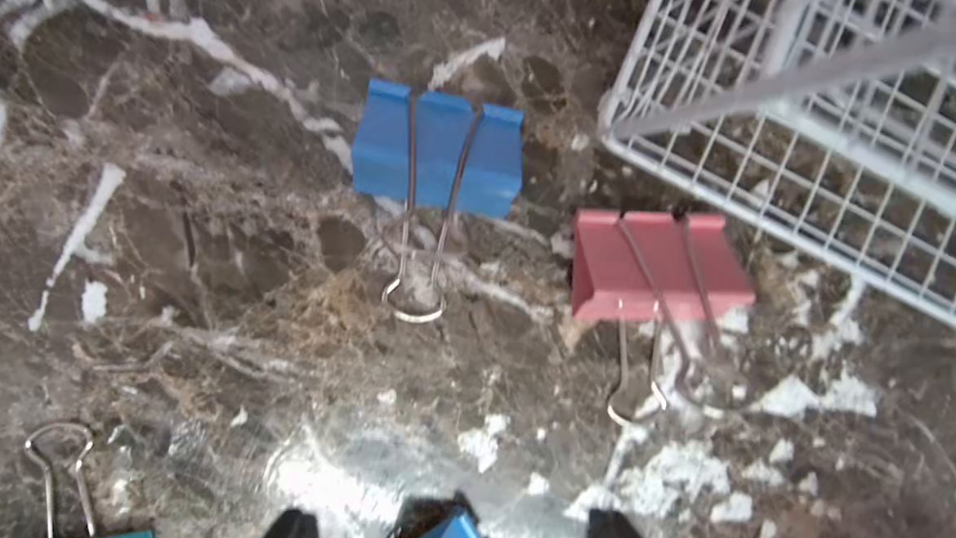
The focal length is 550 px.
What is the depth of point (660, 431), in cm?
19.0
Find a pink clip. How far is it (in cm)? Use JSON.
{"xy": [614, 293], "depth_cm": 16.4}
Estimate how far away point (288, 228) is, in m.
0.178
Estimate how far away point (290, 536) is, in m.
0.081
